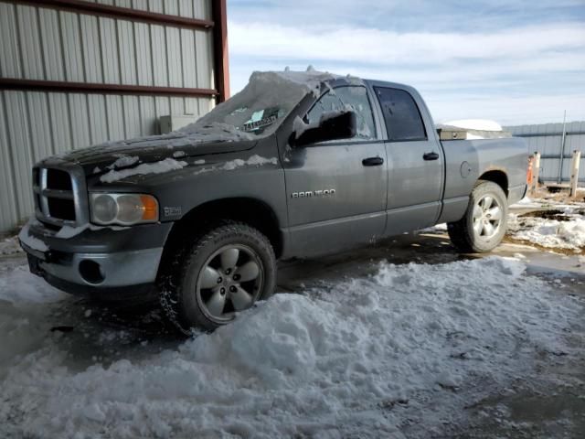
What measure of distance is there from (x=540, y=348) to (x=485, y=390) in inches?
27.6

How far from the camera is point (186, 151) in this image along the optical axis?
114 inches

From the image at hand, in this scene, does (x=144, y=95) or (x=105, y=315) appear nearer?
(x=105, y=315)

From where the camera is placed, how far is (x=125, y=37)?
8328 mm

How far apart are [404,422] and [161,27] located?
348 inches

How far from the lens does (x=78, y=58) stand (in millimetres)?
7820

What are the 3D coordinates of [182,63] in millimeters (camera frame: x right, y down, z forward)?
(-2316, -3276, 9023)

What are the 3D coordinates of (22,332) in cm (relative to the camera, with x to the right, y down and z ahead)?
(-191, 80, 304)

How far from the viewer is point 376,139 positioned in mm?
3908

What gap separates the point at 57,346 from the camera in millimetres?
2920

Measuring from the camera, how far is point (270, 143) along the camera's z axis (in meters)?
3.24

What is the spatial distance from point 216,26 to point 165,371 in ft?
28.0

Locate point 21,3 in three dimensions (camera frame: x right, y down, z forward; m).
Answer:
(-4.55, -3.63, 7.20)

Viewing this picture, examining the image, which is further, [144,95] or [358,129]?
[144,95]

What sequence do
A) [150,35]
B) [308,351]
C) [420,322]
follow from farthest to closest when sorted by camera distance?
1. [150,35]
2. [420,322]
3. [308,351]

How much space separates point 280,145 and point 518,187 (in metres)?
3.65

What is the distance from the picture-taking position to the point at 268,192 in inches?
125

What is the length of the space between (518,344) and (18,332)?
3.41 meters

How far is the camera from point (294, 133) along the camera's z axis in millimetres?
3342

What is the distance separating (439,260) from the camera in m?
4.87

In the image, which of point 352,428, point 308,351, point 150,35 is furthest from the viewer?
point 150,35

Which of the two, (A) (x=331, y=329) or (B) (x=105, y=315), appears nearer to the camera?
(A) (x=331, y=329)

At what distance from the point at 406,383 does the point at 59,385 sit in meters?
1.93
